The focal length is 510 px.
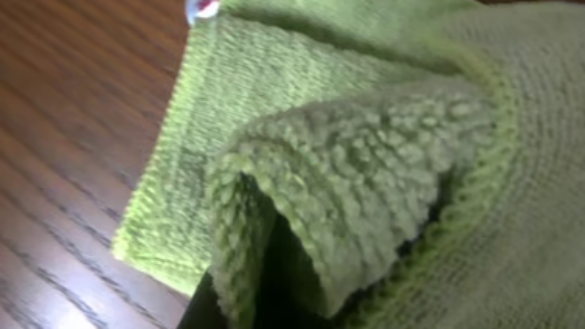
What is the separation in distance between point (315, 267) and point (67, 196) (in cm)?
12.6

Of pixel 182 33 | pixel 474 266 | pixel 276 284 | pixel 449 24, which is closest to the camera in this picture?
pixel 276 284

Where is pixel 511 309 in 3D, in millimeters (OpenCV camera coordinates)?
(54, 36, 135)

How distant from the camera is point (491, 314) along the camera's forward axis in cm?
13.1

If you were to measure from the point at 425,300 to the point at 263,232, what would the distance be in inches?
1.58

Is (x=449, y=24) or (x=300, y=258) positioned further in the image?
(x=449, y=24)

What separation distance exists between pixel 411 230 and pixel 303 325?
0.033 meters

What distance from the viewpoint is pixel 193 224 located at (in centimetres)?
16.7

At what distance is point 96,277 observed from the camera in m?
0.179

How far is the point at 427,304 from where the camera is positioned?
10.6 cm

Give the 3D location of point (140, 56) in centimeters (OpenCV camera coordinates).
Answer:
(-5.5, -3.9, 17.3)

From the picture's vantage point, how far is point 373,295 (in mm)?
98

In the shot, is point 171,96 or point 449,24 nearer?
point 449,24

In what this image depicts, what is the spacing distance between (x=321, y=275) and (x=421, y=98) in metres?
0.042

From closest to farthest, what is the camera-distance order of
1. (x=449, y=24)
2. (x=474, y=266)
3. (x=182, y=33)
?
(x=474, y=266) < (x=449, y=24) < (x=182, y=33)

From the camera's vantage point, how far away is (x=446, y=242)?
0.337ft

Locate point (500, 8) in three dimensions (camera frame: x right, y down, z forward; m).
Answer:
(0.062, -0.047, 0.156)

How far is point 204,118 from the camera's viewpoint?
6.48 inches

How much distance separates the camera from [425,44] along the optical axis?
0.155m

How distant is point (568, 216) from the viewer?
0.422 feet

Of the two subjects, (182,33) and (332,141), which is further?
(182,33)

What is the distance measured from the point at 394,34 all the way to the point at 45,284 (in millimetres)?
151

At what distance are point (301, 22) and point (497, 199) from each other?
0.086 meters
